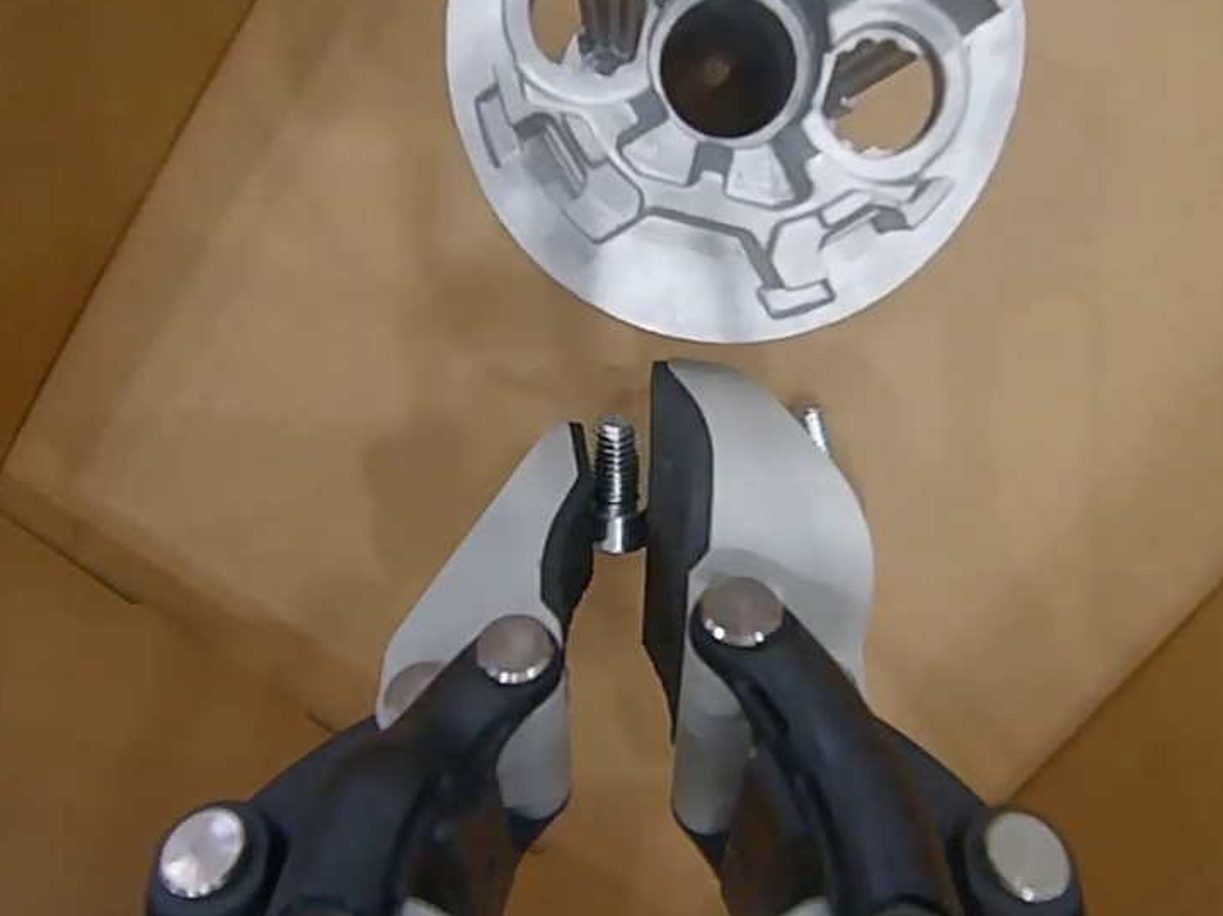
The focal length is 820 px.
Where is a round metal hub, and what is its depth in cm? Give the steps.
Pixel: (734, 31)
Endpoints: (448, 35), (1022, 35)
Apparent size = 1022 - 448 = 574 px
Physical size ≈ 5.8 cm
Depth = focal length · physical size / apparent size = 820 · 5.8 / 574 = 8.3 cm
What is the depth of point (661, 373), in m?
0.12
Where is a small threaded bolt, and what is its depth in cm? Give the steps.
Pixel: (617, 480)
Endpoints: (611, 414), (620, 555)
Apparent size = √((620 - 611)² + (555 - 414)²) = 141 px
Physical size ≈ 2.1 cm
Depth = focal length · physical size / apparent size = 820 · 2.1 / 141 = 12.2 cm
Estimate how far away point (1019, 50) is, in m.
0.08
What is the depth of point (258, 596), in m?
0.16
